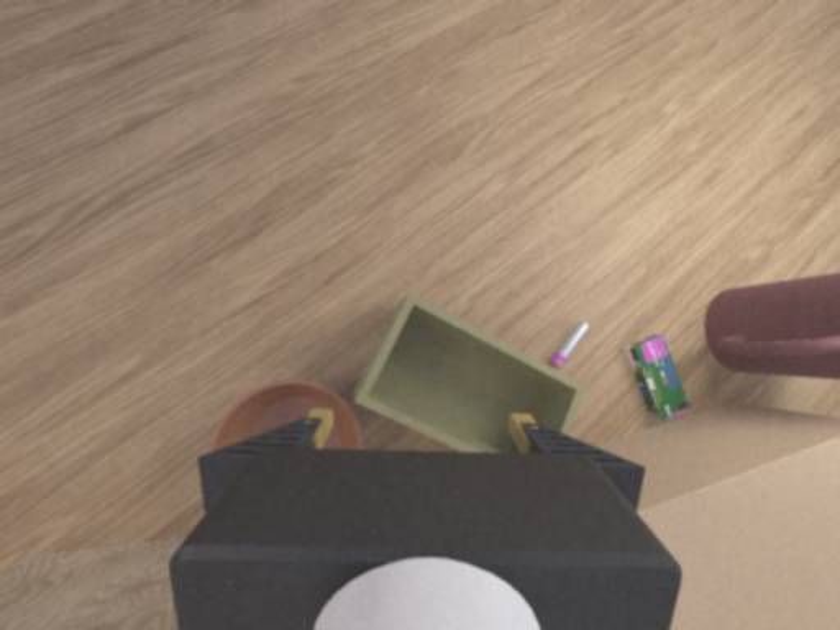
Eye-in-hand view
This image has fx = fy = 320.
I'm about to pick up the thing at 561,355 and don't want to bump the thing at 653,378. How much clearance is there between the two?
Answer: 4 cm
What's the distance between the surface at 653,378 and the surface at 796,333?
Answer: 10 cm
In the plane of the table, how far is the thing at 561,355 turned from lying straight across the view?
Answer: 49 deg
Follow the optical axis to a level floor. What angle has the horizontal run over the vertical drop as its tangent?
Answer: 13 deg
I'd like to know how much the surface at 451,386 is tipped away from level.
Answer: 0 deg
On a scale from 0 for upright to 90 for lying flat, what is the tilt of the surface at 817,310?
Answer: 0 deg
